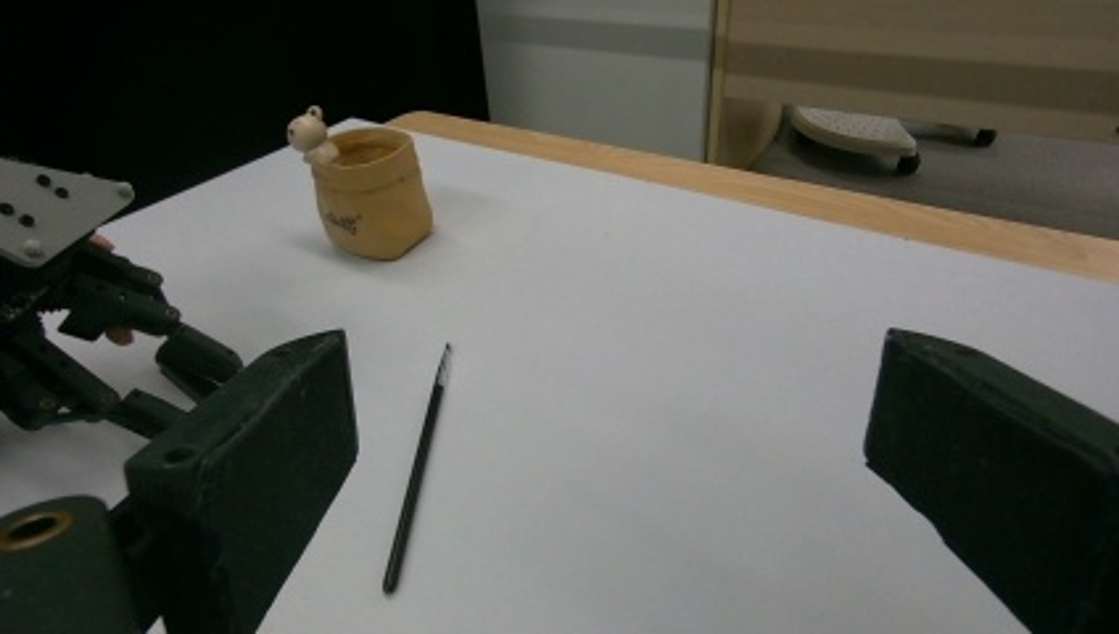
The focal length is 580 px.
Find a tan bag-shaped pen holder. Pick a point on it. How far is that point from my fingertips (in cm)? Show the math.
Where the fingertips would meet: pixel (603, 350), depth ~ 11.2 cm
Tan bag-shaped pen holder: pixel (376, 207), depth ~ 40.0 cm
Ahead = object depth - fingertip depth = 40.0 - 11.2 = 28.8 cm
Right of the fingertips ~ -13.6 cm
Down from the fingertips ~ -8.3 cm
Total distance = sqrt(ahead**2 + right**2 + down**2) = sqrt(28.8**2 + (-13.6)**2 + (-8.3)**2) = 32.9 cm
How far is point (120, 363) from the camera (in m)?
0.36
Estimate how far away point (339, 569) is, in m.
0.24
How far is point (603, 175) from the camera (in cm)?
51.1
